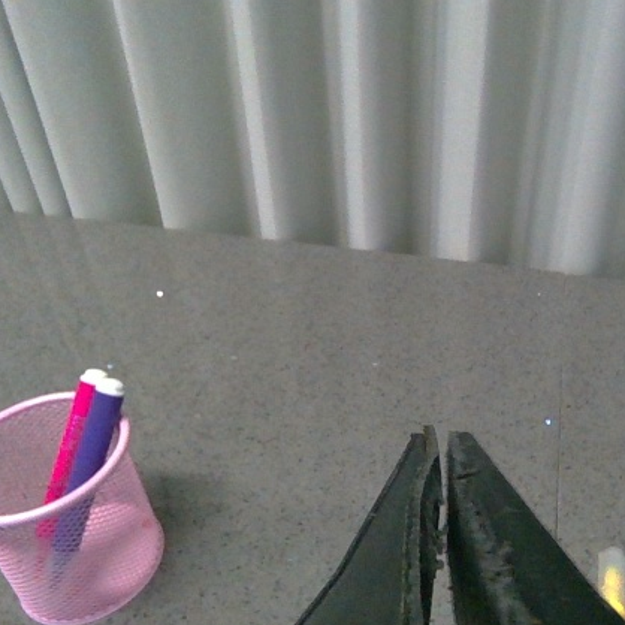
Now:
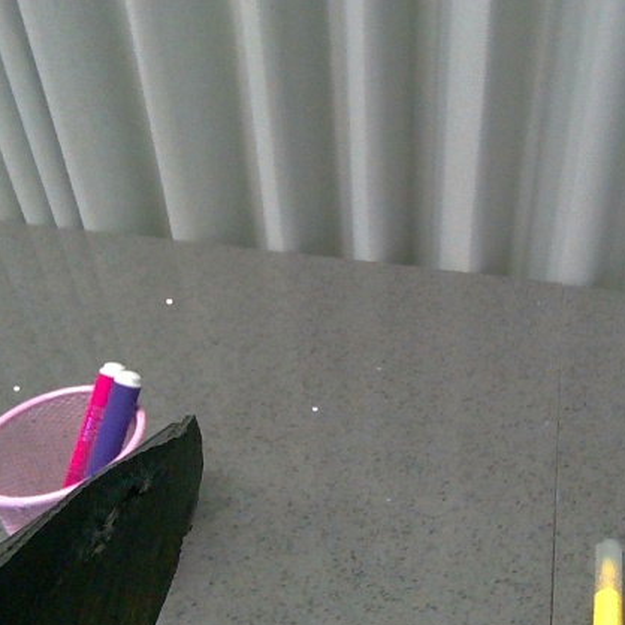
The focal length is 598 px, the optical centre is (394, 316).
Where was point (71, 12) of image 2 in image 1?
out of view
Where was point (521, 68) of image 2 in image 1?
[522, 49]
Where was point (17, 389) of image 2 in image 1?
[2, 387]
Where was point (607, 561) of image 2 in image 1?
[611, 570]
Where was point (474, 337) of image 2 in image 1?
[473, 330]
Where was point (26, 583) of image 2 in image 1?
on the gripper
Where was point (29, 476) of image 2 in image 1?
[10, 486]
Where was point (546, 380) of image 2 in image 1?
[547, 376]
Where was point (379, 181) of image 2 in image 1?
[375, 168]
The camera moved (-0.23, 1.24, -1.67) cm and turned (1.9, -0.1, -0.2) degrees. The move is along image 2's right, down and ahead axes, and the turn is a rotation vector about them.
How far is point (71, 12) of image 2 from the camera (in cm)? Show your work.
Same point in image 1: out of view, so can't triangulate
Estimated depth ≈ 66.2 cm
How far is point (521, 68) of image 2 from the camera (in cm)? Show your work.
Same point in image 1: (522, 49)
Lens distortion: small
Corrected for the turn = (522, 49) rotated by (-1.9, 0.1, 0.2) degrees = (522, 73)
Parallax in y = 73 − 68 = 5 px, too small to triangulate
Estimated depth ≈ 60.0 cm
